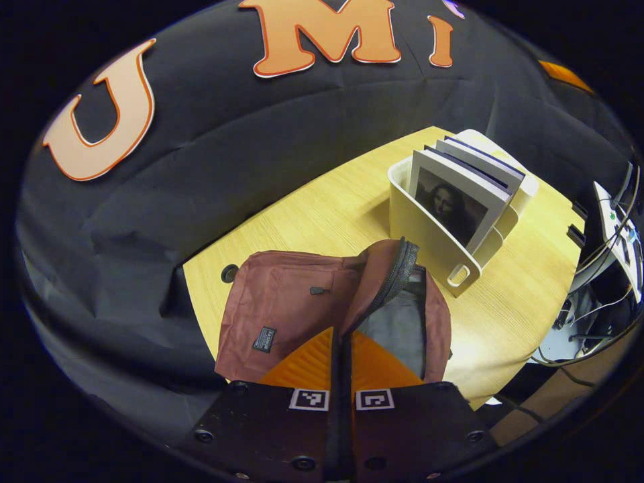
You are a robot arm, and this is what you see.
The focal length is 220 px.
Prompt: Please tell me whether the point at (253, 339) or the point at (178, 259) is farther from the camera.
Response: the point at (178, 259)

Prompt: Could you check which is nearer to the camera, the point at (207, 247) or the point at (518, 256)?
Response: the point at (518, 256)

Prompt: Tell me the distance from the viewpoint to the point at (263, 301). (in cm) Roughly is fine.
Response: 35 cm

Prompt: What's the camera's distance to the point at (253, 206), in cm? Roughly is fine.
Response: 54 cm

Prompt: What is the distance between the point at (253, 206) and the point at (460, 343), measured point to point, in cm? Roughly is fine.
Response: 59 cm

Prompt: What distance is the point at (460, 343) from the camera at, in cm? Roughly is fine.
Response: 29 cm

